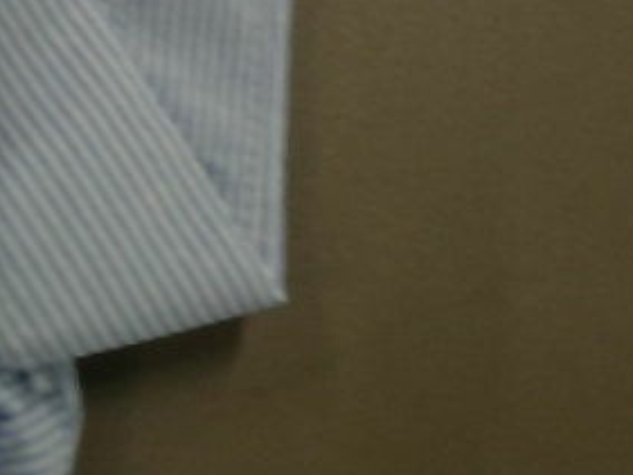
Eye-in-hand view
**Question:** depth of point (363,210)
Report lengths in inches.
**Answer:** Around 7.7 in

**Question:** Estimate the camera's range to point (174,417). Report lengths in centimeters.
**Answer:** Around 17.9 cm

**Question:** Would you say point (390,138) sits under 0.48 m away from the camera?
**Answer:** Yes

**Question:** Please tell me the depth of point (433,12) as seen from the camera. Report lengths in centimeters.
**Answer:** Around 20.8 cm

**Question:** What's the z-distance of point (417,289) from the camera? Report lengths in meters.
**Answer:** Around 0.196 m

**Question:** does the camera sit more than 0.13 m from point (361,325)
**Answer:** Yes

